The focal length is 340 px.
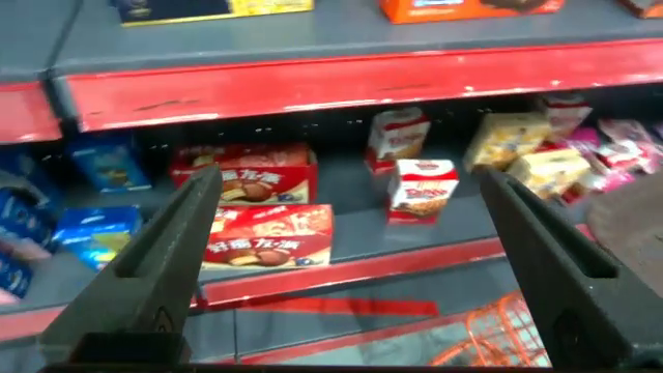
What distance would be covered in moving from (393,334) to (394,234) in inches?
19.45

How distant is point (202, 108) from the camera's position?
25.4 cm

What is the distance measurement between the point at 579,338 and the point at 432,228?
2.015ft

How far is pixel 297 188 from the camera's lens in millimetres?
637

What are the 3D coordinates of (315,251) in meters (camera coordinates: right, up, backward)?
(-0.023, -0.109, -0.558)

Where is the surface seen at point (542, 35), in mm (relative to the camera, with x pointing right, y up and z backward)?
(191, 134, -301)

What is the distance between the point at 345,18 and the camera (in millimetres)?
296

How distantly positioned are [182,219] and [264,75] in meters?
0.184

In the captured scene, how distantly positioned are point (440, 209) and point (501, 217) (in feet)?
1.847

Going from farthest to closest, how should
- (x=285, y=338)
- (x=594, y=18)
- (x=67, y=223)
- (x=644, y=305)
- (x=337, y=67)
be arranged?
1. (x=285, y=338)
2. (x=67, y=223)
3. (x=594, y=18)
4. (x=337, y=67)
5. (x=644, y=305)

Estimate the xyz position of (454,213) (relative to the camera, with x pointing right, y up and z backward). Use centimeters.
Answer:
(25.5, -5.9, -69.0)

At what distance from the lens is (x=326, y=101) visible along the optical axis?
0.272 meters

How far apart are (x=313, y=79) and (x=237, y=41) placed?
0.065 meters

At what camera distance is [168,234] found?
3.48 inches

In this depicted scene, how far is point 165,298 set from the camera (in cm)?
7.9

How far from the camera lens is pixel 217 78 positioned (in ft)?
0.810

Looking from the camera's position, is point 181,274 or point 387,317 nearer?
point 181,274

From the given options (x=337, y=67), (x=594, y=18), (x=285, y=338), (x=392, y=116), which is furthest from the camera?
(x=285, y=338)

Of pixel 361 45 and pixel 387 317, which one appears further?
pixel 387 317

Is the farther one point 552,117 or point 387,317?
point 387,317

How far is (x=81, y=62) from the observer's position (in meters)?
0.234

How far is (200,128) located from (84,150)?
0.622 ft

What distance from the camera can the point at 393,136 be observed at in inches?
26.08
